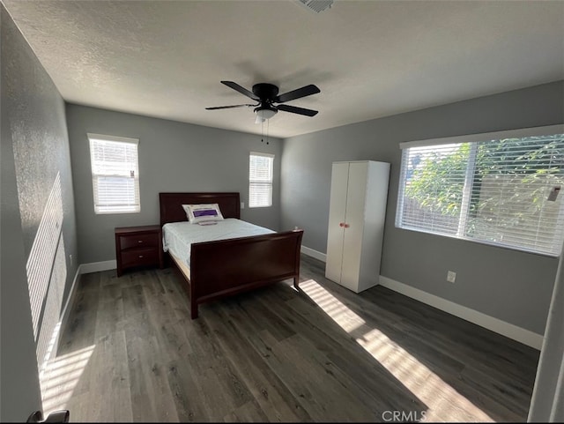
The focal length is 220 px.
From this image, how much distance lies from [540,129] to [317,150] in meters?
2.87

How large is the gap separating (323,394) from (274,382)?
1.00 feet

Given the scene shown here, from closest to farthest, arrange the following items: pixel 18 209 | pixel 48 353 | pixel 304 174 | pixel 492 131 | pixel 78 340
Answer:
pixel 18 209 < pixel 48 353 < pixel 78 340 < pixel 492 131 < pixel 304 174

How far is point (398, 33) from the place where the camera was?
1.47 metres

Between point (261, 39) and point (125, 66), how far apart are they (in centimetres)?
131

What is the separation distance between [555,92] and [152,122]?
15.9 feet

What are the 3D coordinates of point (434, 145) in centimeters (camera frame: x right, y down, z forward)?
(185, -81, 270)

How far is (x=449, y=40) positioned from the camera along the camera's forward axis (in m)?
1.52

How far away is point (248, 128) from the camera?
4.23 m

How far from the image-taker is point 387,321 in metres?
2.33

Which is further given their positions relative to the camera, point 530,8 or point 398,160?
point 398,160

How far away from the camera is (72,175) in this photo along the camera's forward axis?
3.13 meters

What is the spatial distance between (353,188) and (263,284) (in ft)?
5.82

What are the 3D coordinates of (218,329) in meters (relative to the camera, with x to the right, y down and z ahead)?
(-0.59, 1.11, 2.10)

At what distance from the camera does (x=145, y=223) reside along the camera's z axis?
3.78m

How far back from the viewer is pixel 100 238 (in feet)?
11.3

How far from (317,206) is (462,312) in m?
2.62

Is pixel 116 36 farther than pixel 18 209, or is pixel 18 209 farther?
pixel 116 36

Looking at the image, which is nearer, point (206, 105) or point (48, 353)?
point (48, 353)

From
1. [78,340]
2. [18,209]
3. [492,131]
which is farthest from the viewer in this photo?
[492,131]

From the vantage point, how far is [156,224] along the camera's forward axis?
386 cm

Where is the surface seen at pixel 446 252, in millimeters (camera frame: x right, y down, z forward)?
(1971, 486, 2674)

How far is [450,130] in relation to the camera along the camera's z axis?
258cm
